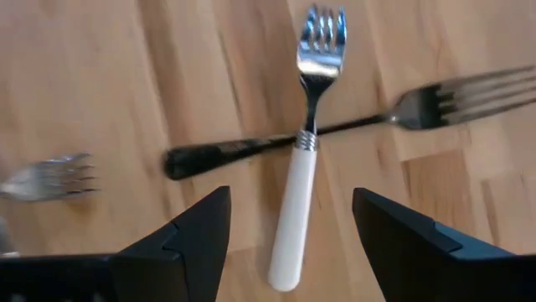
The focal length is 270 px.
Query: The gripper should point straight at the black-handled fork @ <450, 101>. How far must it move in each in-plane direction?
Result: 3.6 inches right, then 1.1 inches up
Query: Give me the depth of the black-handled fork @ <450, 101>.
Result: about 6.2 inches
